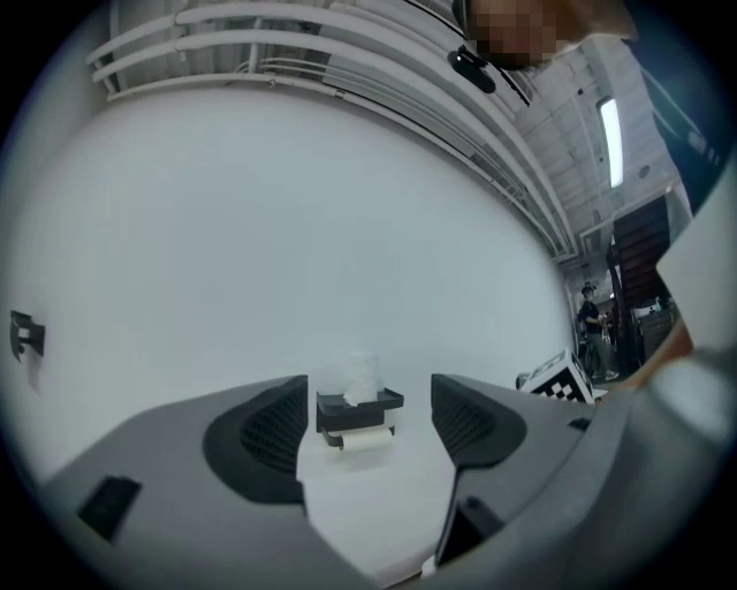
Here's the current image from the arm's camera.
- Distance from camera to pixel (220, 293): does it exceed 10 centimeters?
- yes
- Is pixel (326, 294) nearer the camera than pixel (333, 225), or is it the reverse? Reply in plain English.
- Pixel (326, 294) is nearer.
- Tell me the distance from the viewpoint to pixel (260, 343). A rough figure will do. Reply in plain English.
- Pixel (260, 343) sits about 31 centimeters away.
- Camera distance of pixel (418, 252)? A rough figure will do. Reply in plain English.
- Close to 58 centimeters.
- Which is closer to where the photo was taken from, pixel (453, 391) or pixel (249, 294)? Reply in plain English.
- Pixel (453, 391), I think.
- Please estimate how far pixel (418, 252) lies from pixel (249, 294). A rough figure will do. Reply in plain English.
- approx 51 centimeters
